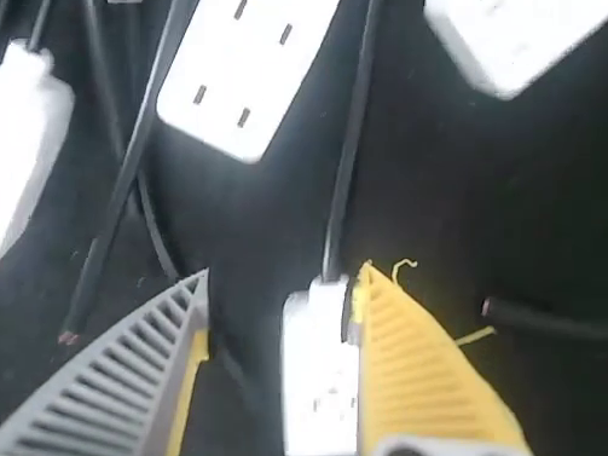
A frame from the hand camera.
Between the point at [254, 391] and the point at [1, 71], which is at greater depth? the point at [254, 391]
Given 20 centimetres, is the point at [347, 96] nearer the camera than that? (Y/N) Y
Guess how far the point at [452, 47] is from the lens. 14.5 centimetres
Quick one: the point at [50, 23] nearer the lens than the point at [583, 162]? (Y/N) Y
Estimate depth: the point at [555, 317]. 18.3 centimetres
Let me check the distance from the point at [347, 96] to the point at [50, 23]. 7.8 centimetres
need distance the point at [583, 162] to the point at [452, 47] 5.3 centimetres
